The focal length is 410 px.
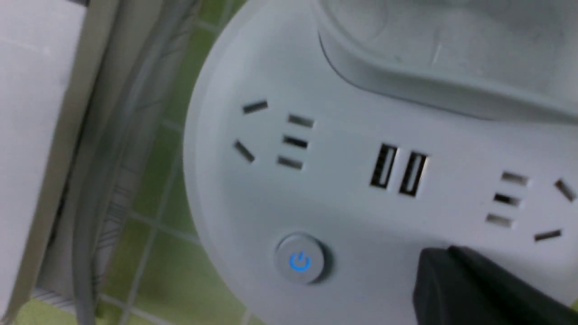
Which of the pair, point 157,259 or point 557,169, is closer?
point 557,169

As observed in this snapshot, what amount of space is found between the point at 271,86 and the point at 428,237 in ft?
0.212

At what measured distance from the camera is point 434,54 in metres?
0.119

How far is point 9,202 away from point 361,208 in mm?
108

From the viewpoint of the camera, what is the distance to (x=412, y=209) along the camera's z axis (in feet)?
0.398

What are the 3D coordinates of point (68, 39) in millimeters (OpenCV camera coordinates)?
(-66, -38, 119)

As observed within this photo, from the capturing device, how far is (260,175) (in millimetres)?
124

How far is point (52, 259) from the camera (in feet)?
0.529

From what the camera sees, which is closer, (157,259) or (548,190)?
(548,190)

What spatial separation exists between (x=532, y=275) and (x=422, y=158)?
0.048 meters

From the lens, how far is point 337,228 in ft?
0.408

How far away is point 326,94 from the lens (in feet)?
0.390

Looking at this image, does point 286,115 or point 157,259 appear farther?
point 157,259

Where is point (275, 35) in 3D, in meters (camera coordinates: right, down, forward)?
(-0.006, -0.039, 0.118)

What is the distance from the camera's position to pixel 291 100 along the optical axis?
0.120 m

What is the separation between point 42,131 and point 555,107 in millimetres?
147

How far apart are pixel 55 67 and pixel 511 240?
142 millimetres

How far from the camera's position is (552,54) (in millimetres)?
114

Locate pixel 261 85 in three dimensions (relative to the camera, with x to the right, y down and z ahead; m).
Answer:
(-0.011, -0.025, 0.121)

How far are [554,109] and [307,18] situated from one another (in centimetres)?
7.2

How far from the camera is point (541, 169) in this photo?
116 mm
